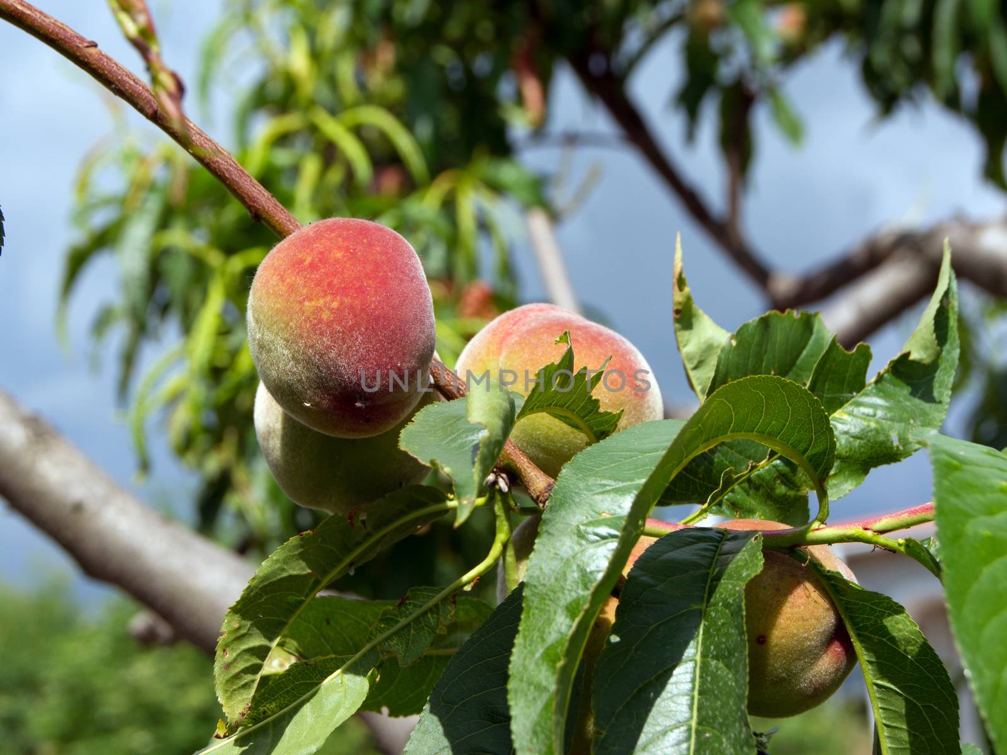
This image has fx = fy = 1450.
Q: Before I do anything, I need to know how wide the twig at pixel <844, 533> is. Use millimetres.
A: 5 millimeters
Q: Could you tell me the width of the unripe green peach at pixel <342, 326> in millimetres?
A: 50 millimeters
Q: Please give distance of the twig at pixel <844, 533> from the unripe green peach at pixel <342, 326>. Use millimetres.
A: 143 millimeters
